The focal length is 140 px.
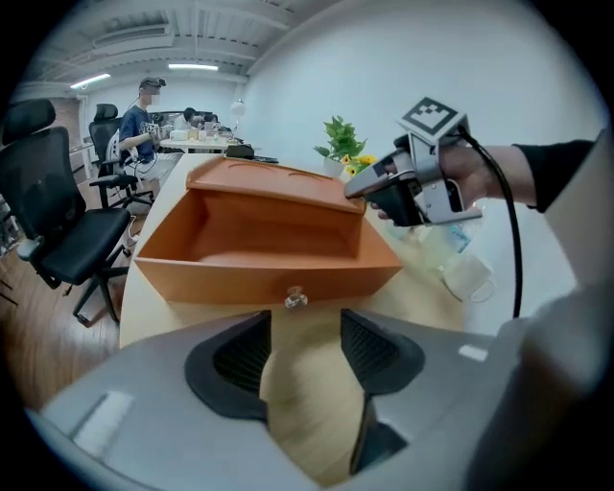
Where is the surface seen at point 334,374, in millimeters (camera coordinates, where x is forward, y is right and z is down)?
(109, 25, 125)

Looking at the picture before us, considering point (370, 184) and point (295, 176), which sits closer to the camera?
point (370, 184)

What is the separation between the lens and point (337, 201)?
206mm

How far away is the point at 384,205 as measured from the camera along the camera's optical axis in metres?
0.214

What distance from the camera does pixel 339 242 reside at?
0.254 m

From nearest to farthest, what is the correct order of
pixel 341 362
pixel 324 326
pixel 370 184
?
pixel 341 362
pixel 324 326
pixel 370 184

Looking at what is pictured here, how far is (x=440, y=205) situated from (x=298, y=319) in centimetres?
20.0

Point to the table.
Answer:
(307,385)

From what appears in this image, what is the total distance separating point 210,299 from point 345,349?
136 mm

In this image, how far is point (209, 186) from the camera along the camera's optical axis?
147 mm

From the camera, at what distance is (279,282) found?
12.6 centimetres

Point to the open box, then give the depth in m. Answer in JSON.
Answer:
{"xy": [260, 273], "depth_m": 0.113}

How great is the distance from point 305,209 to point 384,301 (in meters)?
0.186

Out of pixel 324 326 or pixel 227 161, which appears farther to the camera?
pixel 227 161

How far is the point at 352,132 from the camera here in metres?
0.521

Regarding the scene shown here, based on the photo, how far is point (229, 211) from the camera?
0.207 m

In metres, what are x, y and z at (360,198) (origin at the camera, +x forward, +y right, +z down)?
(0.216, 0.083, -0.072)

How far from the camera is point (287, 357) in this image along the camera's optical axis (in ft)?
0.374

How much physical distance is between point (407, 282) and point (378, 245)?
0.373 ft
